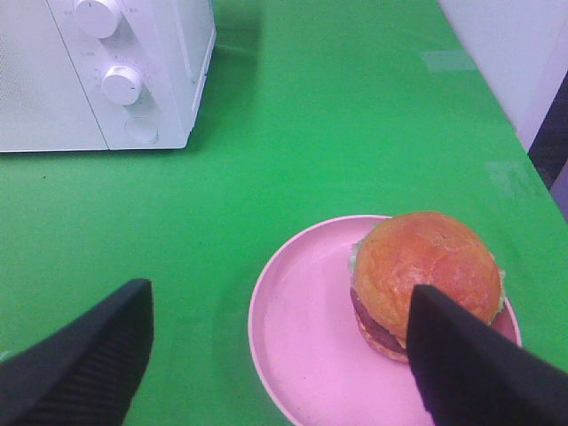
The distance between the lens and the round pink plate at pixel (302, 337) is 37.3 centimeters.
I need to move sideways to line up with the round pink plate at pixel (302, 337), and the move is 1.9 centimeters to the right.
